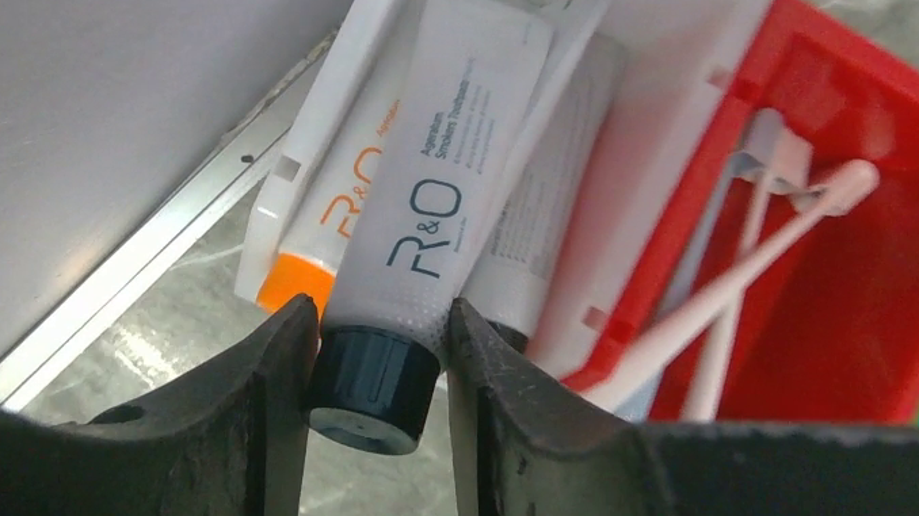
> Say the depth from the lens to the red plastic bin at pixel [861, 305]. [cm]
23.7
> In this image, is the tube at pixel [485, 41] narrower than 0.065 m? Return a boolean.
True
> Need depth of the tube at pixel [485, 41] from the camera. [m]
0.178
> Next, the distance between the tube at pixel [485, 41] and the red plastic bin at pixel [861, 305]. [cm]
19.3
